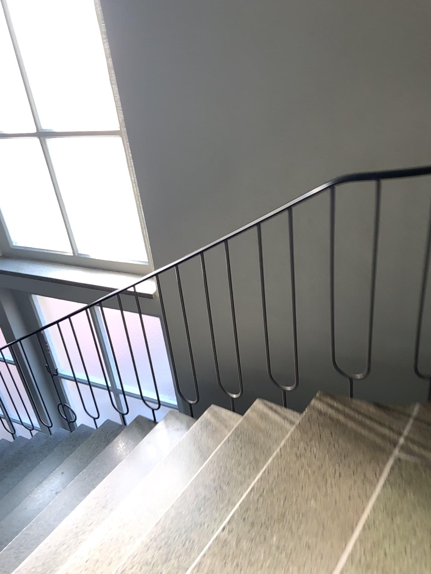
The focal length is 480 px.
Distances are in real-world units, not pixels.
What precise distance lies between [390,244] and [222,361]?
45.8 inches

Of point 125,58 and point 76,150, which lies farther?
point 76,150

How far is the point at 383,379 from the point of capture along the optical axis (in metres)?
2.39

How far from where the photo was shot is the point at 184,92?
6.97 feet

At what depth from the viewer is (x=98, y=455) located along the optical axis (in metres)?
2.79

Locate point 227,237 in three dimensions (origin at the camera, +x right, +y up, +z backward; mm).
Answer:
(52, 239, -2400)

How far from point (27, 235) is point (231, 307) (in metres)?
1.81

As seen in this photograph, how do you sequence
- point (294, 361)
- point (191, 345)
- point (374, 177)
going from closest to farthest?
point (374, 177) → point (294, 361) → point (191, 345)

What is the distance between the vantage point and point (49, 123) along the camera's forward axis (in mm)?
2908

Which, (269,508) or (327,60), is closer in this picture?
(269,508)

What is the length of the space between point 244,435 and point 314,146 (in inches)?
49.5

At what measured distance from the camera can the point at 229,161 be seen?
2195mm

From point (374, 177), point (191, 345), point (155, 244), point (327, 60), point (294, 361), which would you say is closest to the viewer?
point (327, 60)

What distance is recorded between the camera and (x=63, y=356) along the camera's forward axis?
3.98 meters

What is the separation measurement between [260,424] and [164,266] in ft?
3.14

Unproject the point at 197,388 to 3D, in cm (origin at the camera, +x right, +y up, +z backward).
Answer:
(-11, -61, -285)

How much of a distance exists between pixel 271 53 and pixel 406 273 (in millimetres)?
1069

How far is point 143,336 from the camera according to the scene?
290 cm

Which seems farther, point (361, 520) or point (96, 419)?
point (96, 419)

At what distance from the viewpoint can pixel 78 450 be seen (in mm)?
3049

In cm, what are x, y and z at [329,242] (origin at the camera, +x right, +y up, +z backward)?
(51, 19, -215)

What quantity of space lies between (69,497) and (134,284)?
1.18 metres

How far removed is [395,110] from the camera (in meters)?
1.78
